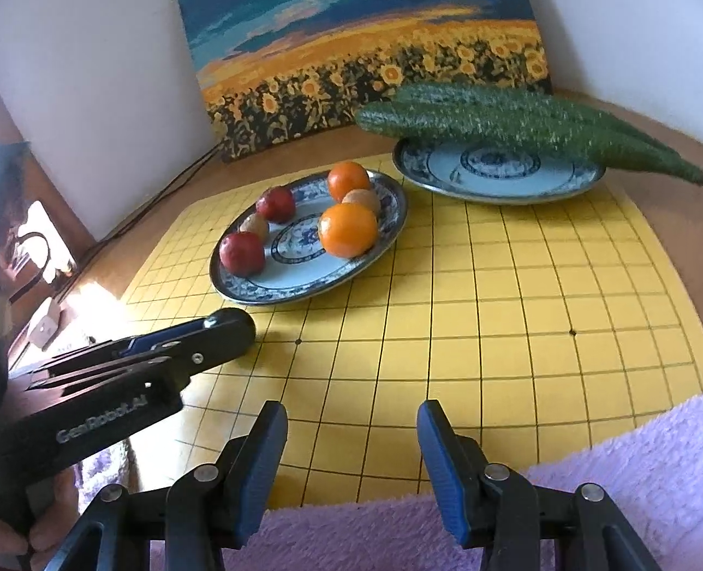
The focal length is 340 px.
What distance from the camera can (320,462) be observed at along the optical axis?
0.13m

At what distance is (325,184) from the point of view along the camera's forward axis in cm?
27.9

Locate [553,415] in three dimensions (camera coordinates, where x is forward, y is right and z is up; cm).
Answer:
(11.1, 8.3, -5.1)

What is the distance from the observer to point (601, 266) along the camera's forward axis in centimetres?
15.2

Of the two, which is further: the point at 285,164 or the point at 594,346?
the point at 285,164

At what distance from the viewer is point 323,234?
0.19 metres

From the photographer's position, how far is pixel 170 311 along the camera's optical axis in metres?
0.24

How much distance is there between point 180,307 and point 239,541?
218mm

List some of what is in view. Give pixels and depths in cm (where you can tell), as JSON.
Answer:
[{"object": "sunflower painting", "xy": [369, 47], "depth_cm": 36.4}, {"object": "purple towel", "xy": [664, 492]}]

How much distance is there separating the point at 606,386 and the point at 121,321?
0.36 m

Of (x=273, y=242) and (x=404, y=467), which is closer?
(x=404, y=467)

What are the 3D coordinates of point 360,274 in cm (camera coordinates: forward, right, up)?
(20.1, 0.5, 0.6)

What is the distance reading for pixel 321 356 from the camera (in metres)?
0.17

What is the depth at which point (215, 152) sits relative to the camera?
51.8 cm

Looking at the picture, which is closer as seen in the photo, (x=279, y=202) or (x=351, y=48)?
(x=279, y=202)

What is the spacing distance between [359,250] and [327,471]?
12.0 centimetres

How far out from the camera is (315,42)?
0.37m

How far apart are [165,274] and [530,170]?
0.33 m
